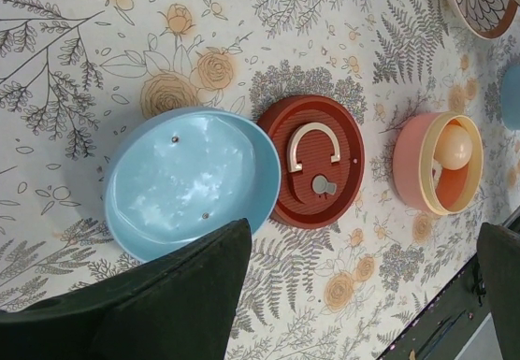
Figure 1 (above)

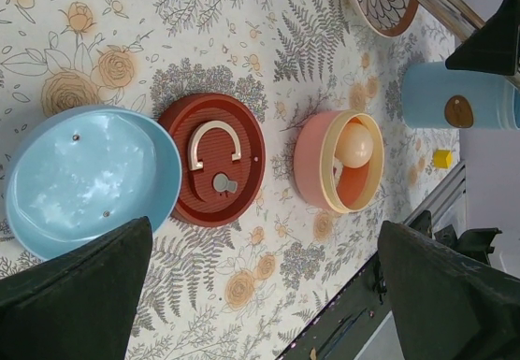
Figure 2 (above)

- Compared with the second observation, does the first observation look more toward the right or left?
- left
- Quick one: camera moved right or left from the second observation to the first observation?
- left
